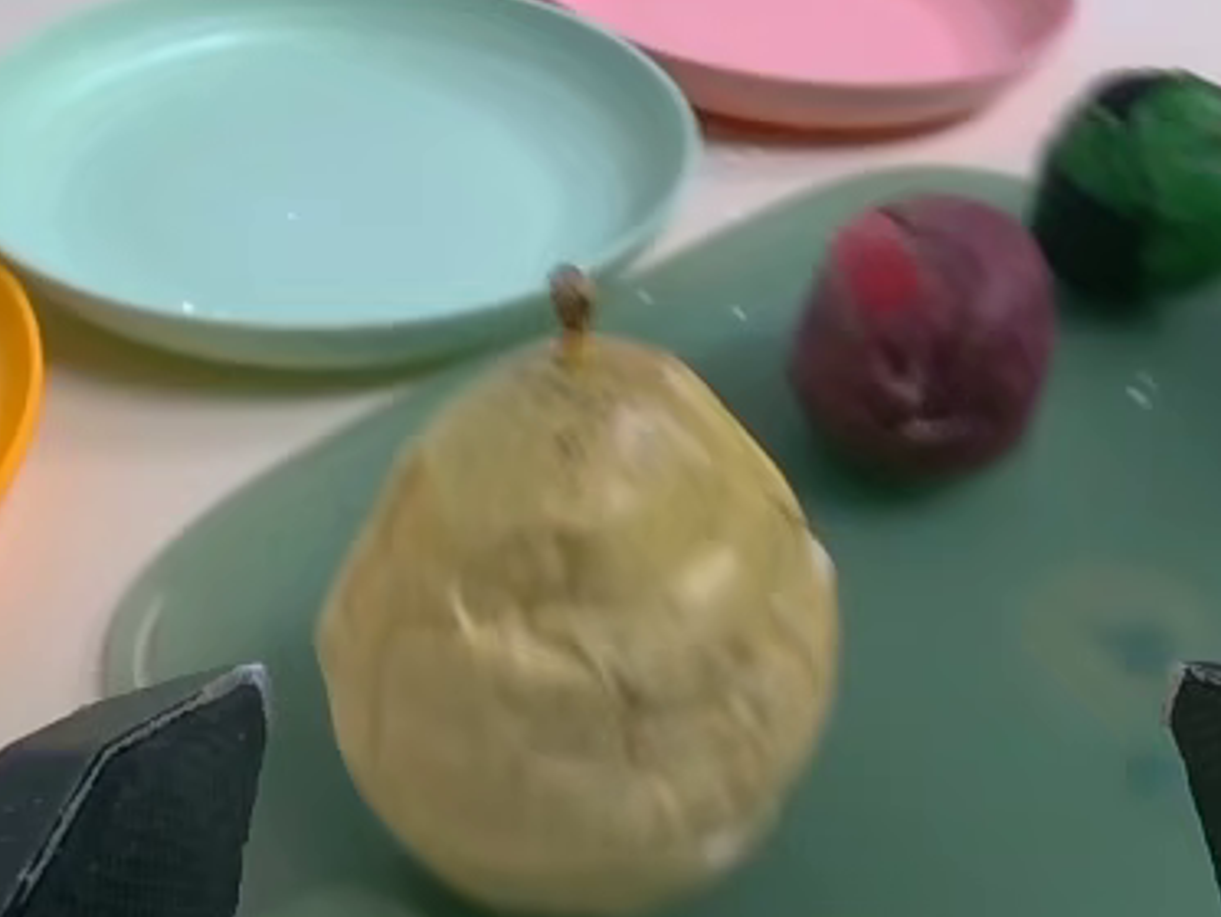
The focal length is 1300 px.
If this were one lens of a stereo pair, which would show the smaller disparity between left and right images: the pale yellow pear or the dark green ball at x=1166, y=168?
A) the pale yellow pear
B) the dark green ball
B
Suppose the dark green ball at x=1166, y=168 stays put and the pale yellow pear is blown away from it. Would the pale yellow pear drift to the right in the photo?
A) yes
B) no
B
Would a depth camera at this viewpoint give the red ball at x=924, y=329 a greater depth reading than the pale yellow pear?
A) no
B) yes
B
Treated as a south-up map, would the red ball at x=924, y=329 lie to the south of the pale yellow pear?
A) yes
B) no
A
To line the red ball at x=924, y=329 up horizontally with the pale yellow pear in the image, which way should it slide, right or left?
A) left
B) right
A
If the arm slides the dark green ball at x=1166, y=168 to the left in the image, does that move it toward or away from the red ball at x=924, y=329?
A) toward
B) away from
A
